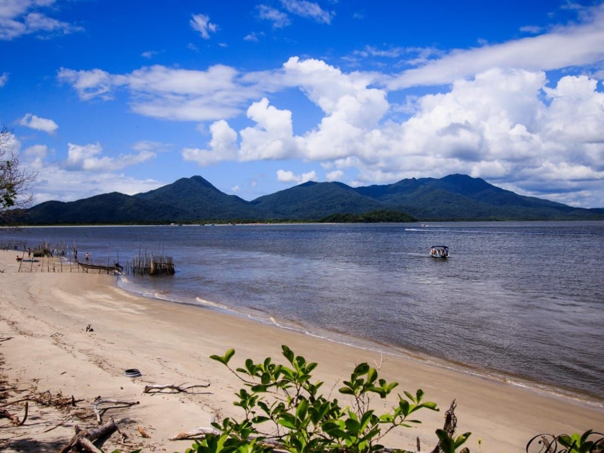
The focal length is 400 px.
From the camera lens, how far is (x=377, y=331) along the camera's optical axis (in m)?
13.8

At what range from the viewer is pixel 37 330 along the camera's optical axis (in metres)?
10.8

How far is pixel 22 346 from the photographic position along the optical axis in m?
8.72

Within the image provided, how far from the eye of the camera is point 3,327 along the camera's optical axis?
10.5m

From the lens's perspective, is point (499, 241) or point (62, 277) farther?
point (499, 241)

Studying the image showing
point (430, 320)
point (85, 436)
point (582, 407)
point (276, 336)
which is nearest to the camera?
point (85, 436)

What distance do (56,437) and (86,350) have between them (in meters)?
4.92

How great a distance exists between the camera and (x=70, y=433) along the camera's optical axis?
478 cm

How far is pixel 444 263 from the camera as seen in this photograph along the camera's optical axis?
3546cm

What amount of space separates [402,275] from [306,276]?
6730mm

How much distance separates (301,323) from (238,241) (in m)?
56.9

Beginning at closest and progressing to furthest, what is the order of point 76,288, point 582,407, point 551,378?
1. point 582,407
2. point 551,378
3. point 76,288

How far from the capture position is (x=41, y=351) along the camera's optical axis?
8403 millimetres

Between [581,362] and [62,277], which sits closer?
[581,362]

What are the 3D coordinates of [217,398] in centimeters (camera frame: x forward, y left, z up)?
(658, 137, -280)

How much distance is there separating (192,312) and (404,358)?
29.6ft

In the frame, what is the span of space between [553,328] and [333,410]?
14912 millimetres

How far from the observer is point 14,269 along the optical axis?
27.7 metres

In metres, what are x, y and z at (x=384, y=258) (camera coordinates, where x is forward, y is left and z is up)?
(40.20, -8.29, -3.22)

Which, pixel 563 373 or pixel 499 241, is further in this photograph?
pixel 499 241

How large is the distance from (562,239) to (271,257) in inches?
2102

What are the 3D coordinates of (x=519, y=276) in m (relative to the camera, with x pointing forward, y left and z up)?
(27.38, -15.02, -3.43)

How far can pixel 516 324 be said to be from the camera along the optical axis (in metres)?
14.7
